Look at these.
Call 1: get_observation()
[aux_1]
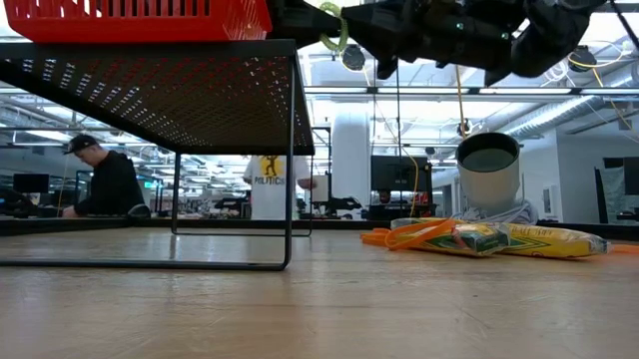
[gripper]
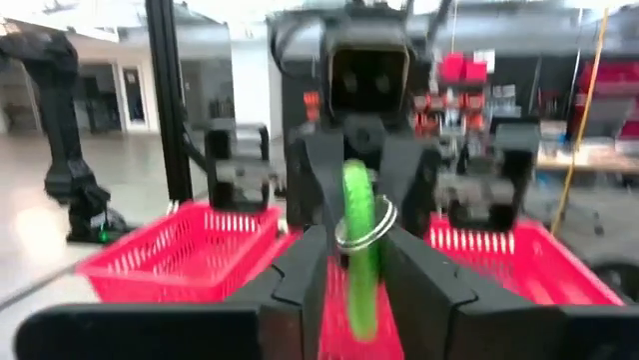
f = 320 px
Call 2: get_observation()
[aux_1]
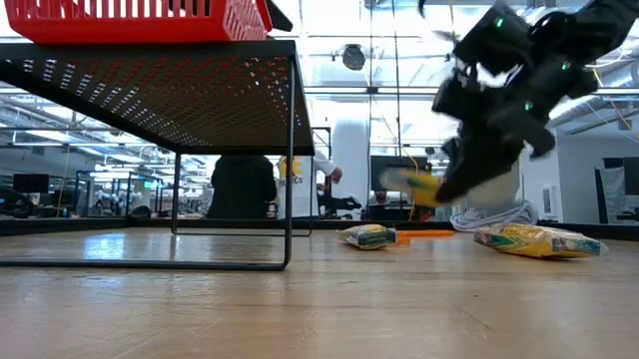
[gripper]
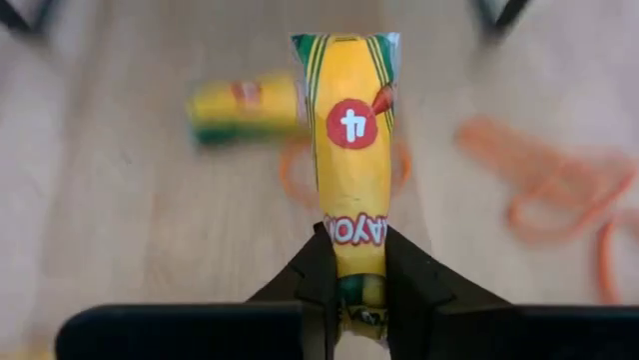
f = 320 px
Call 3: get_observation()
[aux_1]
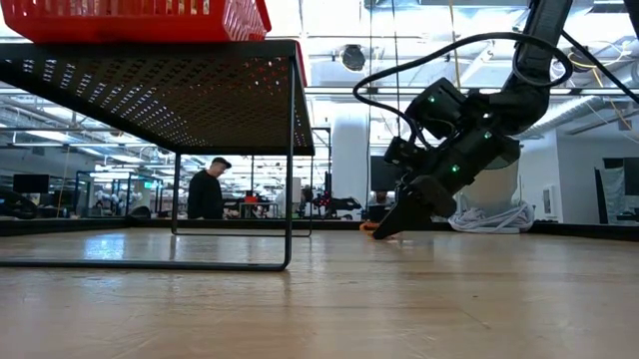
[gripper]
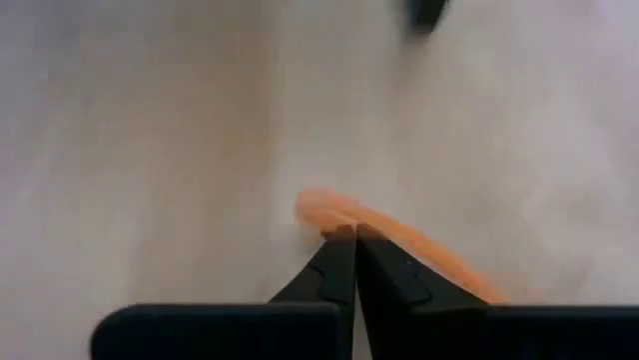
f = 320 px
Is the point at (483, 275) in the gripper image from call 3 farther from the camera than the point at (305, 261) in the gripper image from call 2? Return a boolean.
true
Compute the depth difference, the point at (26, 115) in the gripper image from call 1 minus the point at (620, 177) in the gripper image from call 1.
approximately 1425 millimeters
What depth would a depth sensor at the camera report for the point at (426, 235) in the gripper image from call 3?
approximately 105 millimeters
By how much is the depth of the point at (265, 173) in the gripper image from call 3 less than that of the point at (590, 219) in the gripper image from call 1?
2718 millimeters
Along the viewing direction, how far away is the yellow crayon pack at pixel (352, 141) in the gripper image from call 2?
approximately 87 millimeters
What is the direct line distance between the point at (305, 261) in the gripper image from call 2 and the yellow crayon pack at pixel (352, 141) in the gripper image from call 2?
approximately 34 millimeters
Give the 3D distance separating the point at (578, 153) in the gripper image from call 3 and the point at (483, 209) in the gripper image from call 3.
approximately 46 millimeters
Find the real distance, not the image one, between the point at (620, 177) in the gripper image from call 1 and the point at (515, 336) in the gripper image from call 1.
approximately 4393 millimeters
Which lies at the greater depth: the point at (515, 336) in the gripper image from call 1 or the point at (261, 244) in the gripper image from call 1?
the point at (261, 244) in the gripper image from call 1
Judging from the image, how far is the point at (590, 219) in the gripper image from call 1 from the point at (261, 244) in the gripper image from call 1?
approximately 3542 millimeters
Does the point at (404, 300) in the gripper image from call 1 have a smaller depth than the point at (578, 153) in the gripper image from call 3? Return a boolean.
true
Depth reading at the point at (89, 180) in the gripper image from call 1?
approximately 671 millimeters
